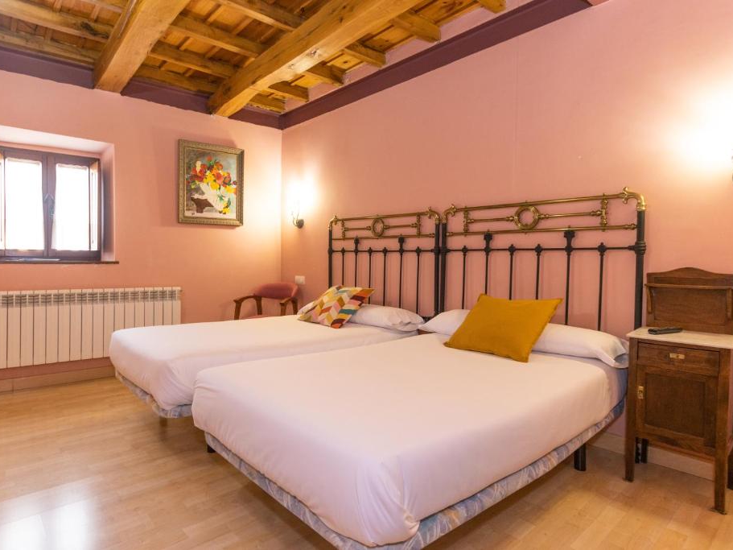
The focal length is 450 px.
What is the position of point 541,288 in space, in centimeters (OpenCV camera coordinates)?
(113, 9, 294)

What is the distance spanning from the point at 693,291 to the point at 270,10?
3.08m

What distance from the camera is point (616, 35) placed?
259 cm

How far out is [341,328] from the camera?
130 inches

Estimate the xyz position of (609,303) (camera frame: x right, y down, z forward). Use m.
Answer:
(1.41, 0.16, 2.65)

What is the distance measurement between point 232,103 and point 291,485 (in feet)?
12.3

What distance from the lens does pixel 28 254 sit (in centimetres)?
387

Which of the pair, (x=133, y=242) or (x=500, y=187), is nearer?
(x=500, y=187)

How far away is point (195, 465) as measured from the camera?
7.70ft

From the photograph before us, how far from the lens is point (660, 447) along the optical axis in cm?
232

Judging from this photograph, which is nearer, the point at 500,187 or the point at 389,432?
the point at 389,432

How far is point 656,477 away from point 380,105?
10.7ft

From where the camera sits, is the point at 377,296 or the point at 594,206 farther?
the point at 377,296

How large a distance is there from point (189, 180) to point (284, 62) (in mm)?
1649

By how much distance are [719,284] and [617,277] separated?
47 cm

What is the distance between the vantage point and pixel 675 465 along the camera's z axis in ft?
8.01

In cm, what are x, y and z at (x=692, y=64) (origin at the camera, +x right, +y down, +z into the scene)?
(167, -108, 236)

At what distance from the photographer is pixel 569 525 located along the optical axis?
188 centimetres

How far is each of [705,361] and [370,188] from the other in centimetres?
273

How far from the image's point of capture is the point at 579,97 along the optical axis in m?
2.73

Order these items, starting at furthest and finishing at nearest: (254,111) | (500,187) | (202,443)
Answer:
(254,111) → (500,187) → (202,443)

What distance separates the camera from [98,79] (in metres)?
3.65

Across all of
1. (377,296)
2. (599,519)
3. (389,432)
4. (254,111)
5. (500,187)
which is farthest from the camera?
(254,111)
